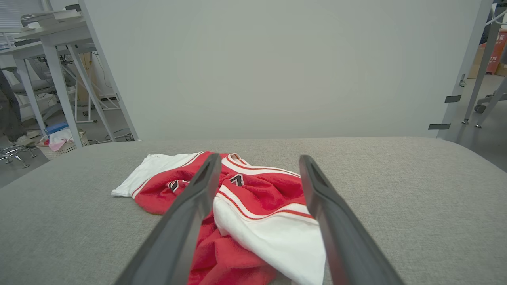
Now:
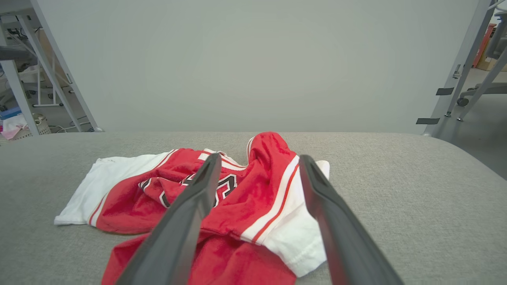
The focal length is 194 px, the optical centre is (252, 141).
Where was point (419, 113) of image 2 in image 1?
[430, 119]
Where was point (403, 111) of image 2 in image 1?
[415, 118]
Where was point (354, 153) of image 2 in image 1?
[369, 152]
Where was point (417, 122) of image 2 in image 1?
[429, 127]
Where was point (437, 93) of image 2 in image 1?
[446, 101]
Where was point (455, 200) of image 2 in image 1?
[455, 185]
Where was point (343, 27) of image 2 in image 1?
[354, 47]
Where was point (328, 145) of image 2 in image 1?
[346, 146]
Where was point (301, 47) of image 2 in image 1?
[318, 65]
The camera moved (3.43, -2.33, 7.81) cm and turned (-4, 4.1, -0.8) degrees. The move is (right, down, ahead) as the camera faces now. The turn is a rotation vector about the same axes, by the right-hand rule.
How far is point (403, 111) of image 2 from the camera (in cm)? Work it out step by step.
In image 1: (415, 118)
Lens distortion: small
Corrected for the turn = (415, 118) rotated by (4, -4.1, 0.8) degrees = (394, 108)
Disparity in x = 394 - 403 = -9 px, too small to triangulate
Depth ≈ 57.8 cm
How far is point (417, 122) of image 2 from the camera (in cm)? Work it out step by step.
In image 1: (429, 127)
Lens distortion: too large to triangulate
Depth ≈ 58.9 cm
